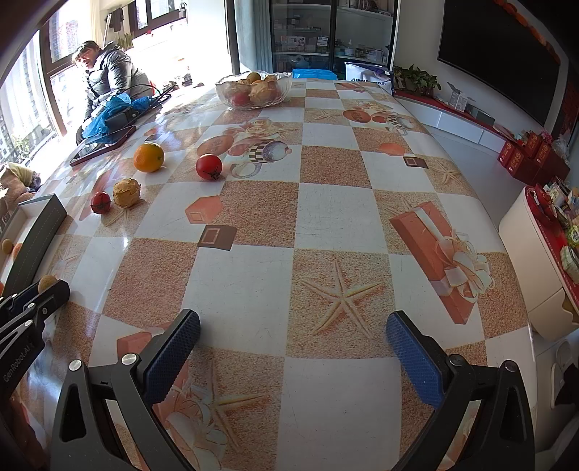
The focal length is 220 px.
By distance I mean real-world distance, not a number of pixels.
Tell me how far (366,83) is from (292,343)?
572 millimetres

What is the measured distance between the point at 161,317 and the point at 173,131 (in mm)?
273

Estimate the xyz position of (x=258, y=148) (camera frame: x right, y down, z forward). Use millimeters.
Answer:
(-34, -103, 212)

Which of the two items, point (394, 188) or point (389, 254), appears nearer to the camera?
point (389, 254)

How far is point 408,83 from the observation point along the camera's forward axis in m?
1.341

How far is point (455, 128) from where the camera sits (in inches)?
54.99

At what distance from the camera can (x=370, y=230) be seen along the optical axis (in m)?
0.148

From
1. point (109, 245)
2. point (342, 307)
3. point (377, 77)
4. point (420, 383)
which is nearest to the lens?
point (420, 383)

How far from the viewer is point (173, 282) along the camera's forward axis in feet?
0.410

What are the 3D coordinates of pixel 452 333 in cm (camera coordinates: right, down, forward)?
(9.7, 5.1, 10.2)

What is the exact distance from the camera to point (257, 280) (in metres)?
0.127

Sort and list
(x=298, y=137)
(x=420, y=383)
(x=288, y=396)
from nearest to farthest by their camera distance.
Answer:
(x=420, y=383) < (x=288, y=396) < (x=298, y=137)

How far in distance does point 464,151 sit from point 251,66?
5.854 feet

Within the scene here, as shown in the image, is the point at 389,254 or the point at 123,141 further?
the point at 123,141

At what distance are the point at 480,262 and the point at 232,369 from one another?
0.605 feet

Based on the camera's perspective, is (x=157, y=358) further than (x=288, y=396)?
No

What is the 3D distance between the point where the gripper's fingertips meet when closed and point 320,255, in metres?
0.036

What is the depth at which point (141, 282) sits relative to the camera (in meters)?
0.124

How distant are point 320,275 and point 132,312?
12.2 centimetres

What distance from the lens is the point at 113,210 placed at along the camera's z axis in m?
0.168

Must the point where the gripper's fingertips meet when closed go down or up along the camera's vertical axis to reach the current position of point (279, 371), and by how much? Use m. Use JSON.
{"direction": "down", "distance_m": 0.024}

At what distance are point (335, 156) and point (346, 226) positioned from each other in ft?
0.302

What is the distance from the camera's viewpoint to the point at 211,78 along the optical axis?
101.5 cm

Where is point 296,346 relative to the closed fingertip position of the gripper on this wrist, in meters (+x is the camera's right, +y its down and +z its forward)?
(0.001, 0.013, -0.024)

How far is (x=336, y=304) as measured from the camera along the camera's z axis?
118 mm

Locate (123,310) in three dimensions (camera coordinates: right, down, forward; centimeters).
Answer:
(-10.9, 4.1, 11.1)

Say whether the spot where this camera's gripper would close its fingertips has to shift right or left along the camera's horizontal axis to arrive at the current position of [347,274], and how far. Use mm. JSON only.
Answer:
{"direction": "right", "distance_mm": 32}
